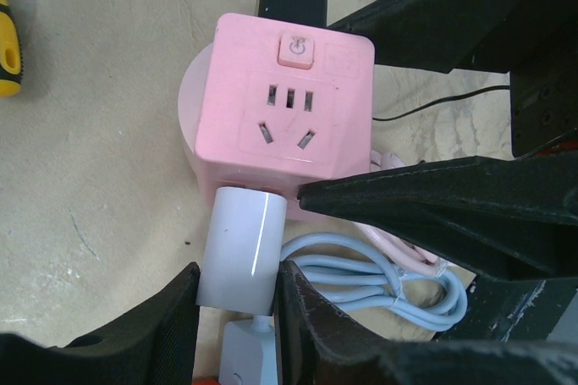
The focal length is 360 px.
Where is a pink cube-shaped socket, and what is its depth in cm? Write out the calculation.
Position in the image: (283, 137)
Edges: (202, 105), (370, 133)
Size in pixels = √((370 − 202)² + (133 − 105)²) = 170 px
Real size ≈ 5.8 cm
Depth = focal length × real size ÷ size in pixels = 360 × 5.8 ÷ 170 = 12.3 cm
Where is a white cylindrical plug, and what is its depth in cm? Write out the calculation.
Position in the image: (240, 261)
Edges: (233, 310), (252, 190)
Size in pixels = √((252 − 233)² + (310 − 190)²) = 121 px
Real size ≈ 4.0 cm
Depth = focal length × real size ÷ size in pixels = 360 × 4.0 ÷ 121 = 11.9 cm
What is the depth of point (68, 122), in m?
0.207
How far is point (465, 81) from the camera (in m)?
0.303
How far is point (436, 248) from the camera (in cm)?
12.4
